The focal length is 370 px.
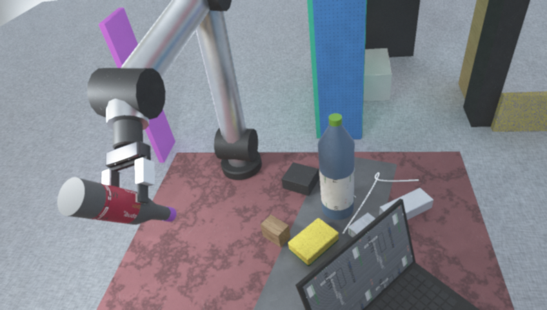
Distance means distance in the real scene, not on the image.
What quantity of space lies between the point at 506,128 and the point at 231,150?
1.759m

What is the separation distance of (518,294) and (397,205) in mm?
1022

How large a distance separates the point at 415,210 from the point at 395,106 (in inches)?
62.97

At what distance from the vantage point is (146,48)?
75.7cm

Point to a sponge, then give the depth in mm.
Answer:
(313, 241), 932 mm

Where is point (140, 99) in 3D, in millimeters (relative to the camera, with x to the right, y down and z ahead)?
(-252, -105, 708)

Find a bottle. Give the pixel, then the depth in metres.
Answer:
(337, 170), 0.893 metres

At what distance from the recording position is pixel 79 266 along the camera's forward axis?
5.902 feet

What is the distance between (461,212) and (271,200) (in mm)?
515

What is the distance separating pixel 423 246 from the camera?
3.018ft

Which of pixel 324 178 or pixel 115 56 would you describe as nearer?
pixel 324 178

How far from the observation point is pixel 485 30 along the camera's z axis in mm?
1963

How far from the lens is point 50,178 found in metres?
2.345

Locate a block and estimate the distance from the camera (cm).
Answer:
[275, 230], 95.1 cm

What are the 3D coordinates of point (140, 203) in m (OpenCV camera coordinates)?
(-0.237, 0.085, 0.661)

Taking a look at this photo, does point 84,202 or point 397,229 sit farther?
point 397,229

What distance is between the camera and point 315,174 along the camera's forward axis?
1099mm

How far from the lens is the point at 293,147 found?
226.6cm

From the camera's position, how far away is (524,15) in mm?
1751

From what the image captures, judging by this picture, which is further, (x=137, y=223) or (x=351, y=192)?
(x=351, y=192)
